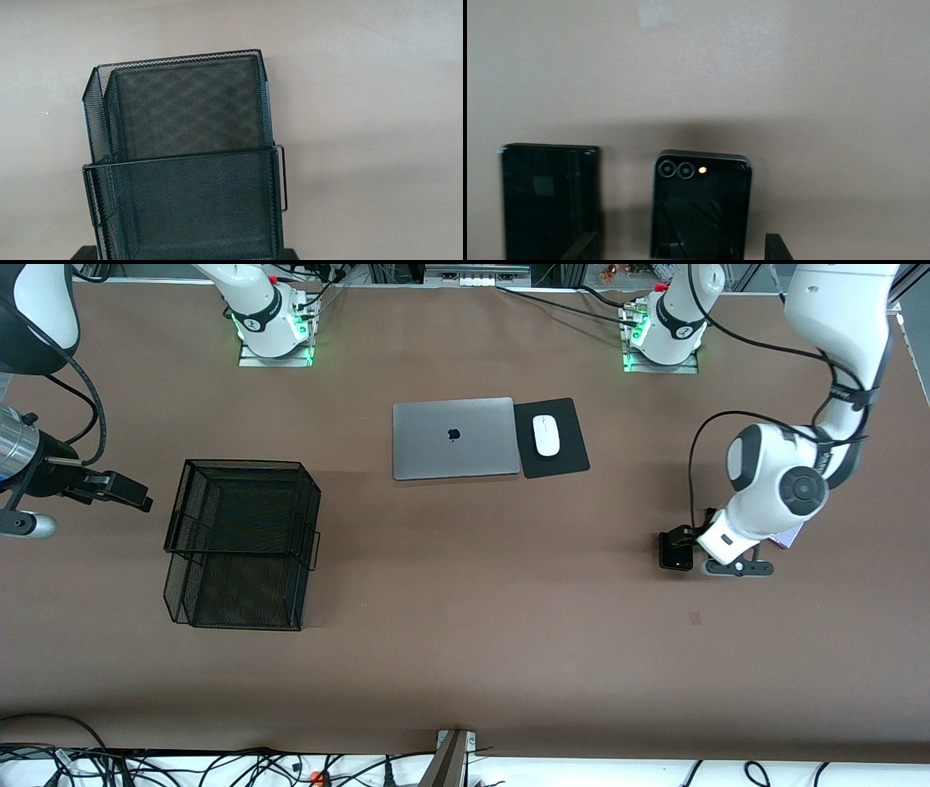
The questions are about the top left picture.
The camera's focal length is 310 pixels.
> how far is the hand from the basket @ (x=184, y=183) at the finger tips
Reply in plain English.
About 38.1 cm.
